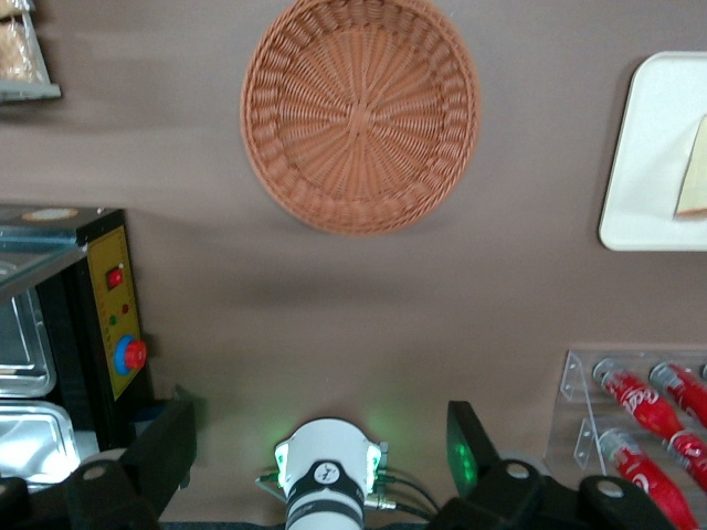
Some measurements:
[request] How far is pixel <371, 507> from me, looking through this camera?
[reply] It's about 0.806 meters away.
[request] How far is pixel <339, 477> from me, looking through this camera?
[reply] It's about 0.634 meters away.
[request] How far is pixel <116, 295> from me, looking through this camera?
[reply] It's about 0.594 meters away.
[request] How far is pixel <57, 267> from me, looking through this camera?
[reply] It's about 0.464 meters away.
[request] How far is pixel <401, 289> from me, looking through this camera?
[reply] It's about 0.664 meters away.
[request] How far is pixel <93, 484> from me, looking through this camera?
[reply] It's about 0.100 meters away.
